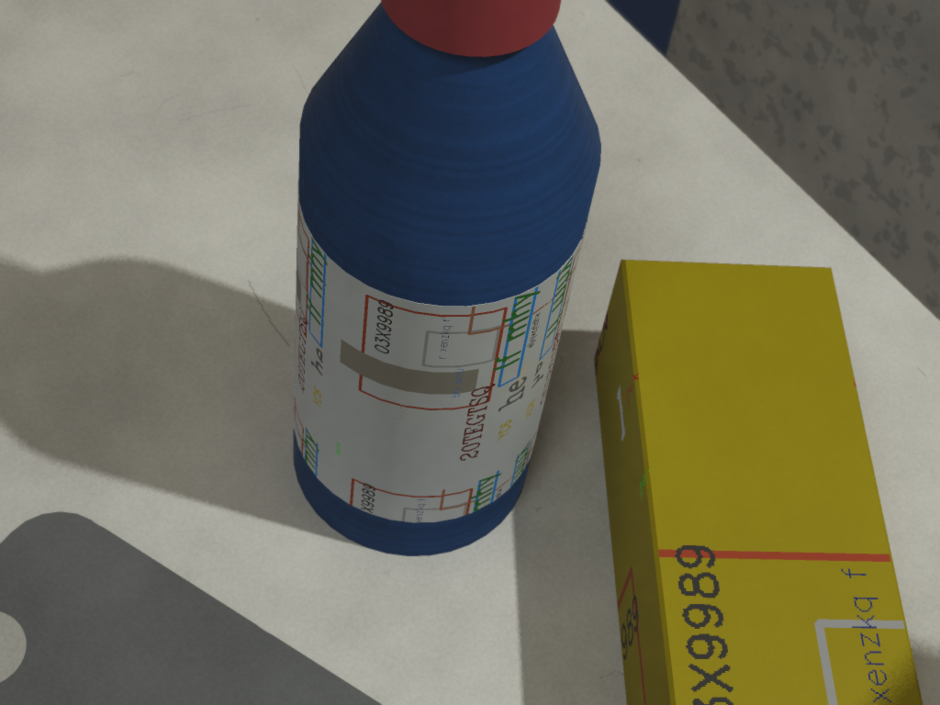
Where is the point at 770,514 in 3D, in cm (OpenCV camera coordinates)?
(6.1, 3.3, 33.2)

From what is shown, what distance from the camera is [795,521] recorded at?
0.331m

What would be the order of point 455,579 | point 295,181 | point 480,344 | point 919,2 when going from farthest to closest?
1. point 919,2
2. point 295,181
3. point 455,579
4. point 480,344

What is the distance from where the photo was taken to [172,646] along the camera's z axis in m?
0.345

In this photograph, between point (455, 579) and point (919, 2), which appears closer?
point (455, 579)

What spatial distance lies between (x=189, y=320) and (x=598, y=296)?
0.103m

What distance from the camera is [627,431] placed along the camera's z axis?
355 millimetres

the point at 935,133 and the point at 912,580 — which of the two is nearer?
the point at 912,580

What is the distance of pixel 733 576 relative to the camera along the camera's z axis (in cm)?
32.2

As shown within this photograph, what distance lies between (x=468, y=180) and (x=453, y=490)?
0.091 meters

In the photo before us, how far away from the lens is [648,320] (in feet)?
1.176

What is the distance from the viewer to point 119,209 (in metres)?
0.415

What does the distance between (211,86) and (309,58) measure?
0.029 meters

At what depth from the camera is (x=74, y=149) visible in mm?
426

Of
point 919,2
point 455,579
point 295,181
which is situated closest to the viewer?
point 455,579

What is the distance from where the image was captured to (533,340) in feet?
1.022

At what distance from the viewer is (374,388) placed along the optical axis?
0.315 metres

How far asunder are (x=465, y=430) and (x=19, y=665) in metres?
0.106

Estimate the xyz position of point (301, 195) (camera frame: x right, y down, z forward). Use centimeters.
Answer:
(-3.1, -2.9, 29.8)

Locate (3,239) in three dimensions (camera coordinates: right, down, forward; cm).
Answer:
(-11.6, -2.8, 40.6)

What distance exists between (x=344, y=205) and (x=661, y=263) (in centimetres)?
10.9

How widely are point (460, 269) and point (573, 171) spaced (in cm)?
2.6
